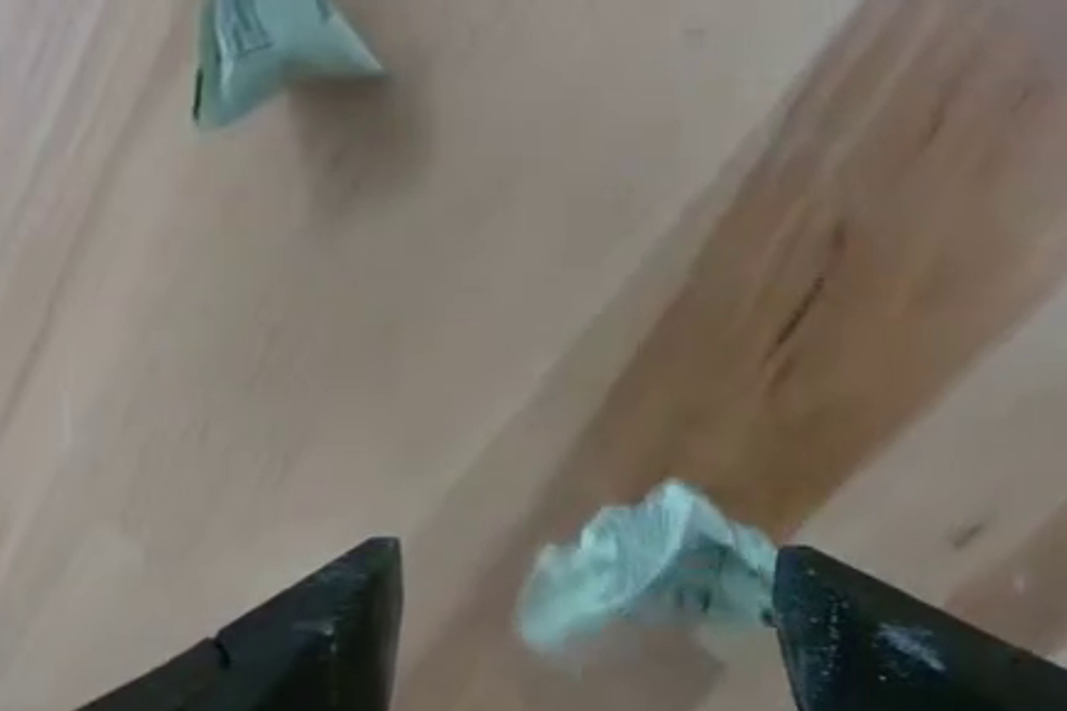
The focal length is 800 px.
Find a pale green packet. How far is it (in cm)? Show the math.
Location: (273, 40)
Endpoints: (199, 63), (378, 63)
Size in pixels = 378 - 199 = 179 px
Real size ≈ 2.3 cm
Depth = focal length · real size / size in pixels = 800 · 2.3 / 179 = 10.3 cm
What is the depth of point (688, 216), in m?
0.105
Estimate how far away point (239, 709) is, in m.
0.061
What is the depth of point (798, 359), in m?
0.110
